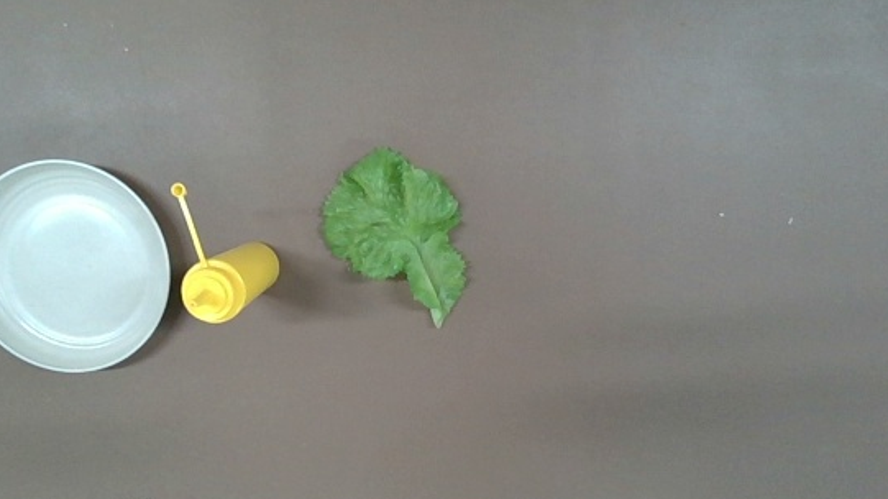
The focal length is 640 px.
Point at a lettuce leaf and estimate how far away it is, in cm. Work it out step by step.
Position in the image: (389, 212)
Endpoints: (338, 183), (466, 270)
Span in pixels = √((466 − 338)² + (270 − 183)²) = 155 px
True span ≈ 14.1 cm
Distance from the camera = focal length × true span / span in pixels = 640 × 14.1 / 155 = 58.2 cm
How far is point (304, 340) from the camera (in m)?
0.615
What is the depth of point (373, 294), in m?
0.607
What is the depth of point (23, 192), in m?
0.584
